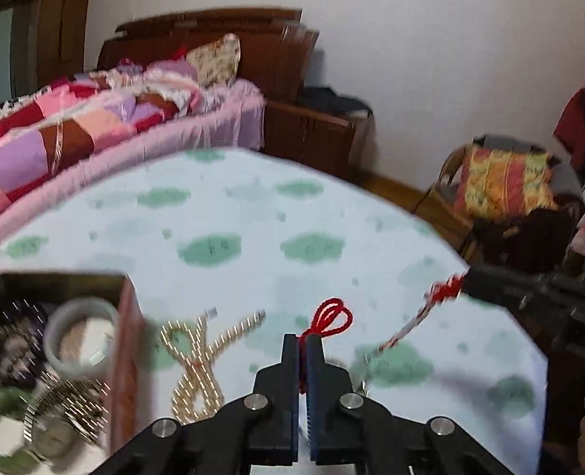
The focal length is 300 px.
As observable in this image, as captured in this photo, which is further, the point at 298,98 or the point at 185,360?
the point at 298,98

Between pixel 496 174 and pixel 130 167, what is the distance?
132.6 centimetres

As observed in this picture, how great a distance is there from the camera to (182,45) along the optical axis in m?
1.643

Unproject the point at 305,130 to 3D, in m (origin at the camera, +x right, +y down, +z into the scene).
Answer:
(0.071, -0.583, 1.537)

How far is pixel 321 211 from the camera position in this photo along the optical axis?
0.371 meters

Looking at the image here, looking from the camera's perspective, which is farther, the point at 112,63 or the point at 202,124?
the point at 112,63

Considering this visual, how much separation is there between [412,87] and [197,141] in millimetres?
1273

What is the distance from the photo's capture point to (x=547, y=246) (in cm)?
63.1

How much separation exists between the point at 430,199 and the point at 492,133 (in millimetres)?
890

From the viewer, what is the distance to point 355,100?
1.635 m

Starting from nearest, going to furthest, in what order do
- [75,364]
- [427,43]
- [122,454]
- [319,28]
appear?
[122,454], [75,364], [427,43], [319,28]

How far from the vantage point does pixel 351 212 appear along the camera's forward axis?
1.247ft

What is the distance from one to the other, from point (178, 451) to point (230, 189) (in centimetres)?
35.2

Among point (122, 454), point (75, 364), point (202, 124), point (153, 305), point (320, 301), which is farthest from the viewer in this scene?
point (202, 124)

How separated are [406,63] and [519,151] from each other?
877mm

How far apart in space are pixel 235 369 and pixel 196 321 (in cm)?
5.4

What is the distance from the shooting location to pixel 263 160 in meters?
0.473

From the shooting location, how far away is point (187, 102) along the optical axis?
1.154 metres

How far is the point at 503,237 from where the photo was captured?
765mm

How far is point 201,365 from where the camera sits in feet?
0.621

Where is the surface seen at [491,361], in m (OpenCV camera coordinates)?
(0.187, 0.112, 0.212)

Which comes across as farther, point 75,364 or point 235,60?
point 235,60

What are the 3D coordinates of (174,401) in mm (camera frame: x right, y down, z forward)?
(-80, 107, 163)
